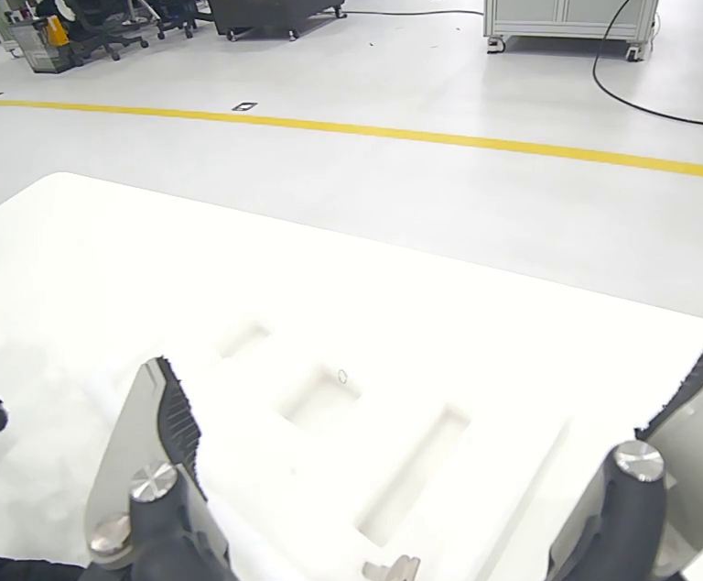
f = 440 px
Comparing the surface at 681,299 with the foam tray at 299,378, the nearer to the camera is the foam tray at 299,378.
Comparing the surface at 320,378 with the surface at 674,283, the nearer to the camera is the surface at 320,378.
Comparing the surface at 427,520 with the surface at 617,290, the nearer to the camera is the surface at 427,520.
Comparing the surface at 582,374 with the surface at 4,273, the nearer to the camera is the surface at 582,374.
